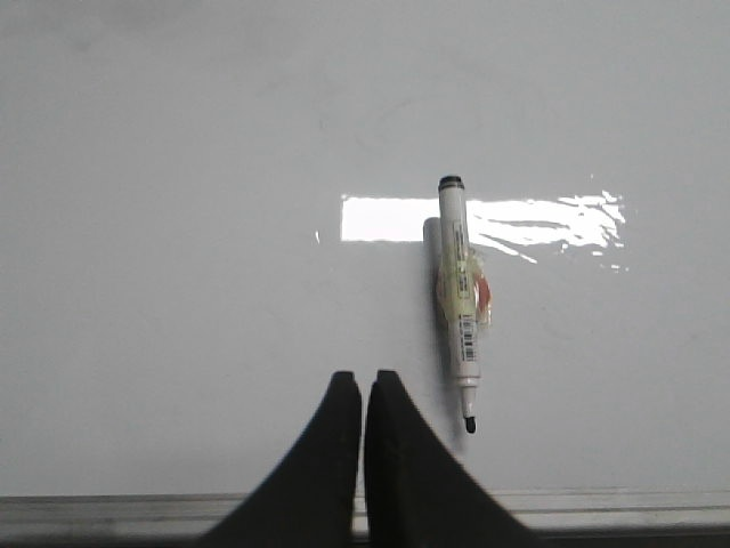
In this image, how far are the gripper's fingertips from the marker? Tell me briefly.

Something like 0.196 m.

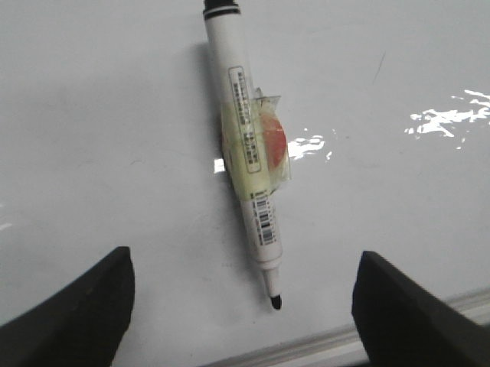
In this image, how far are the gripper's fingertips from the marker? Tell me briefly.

Something like 0.061 m.

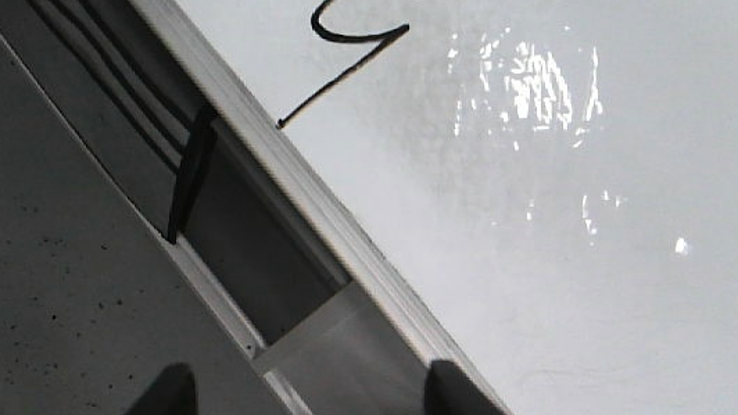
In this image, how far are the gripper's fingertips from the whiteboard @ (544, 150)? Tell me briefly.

Something like 0.221 m.

